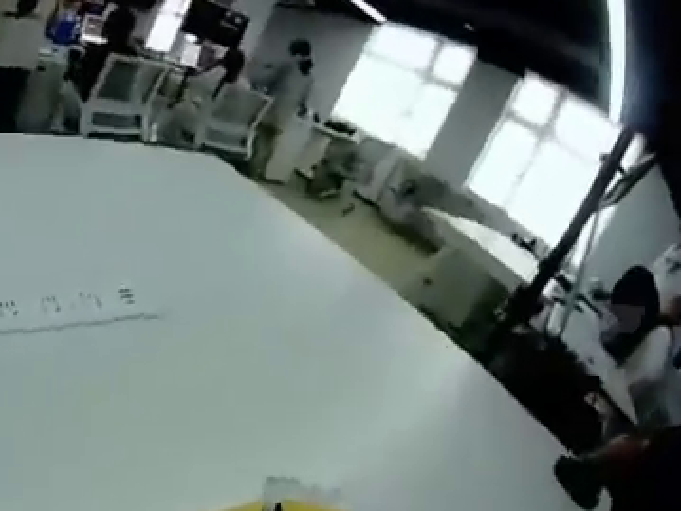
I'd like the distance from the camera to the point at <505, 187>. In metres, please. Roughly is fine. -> 4.5
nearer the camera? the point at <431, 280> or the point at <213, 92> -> point at <213, 92>
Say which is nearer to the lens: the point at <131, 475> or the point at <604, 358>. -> point at <131, 475>
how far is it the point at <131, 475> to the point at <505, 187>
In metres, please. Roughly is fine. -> 4.9
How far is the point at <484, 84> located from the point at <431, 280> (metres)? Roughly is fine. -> 2.9
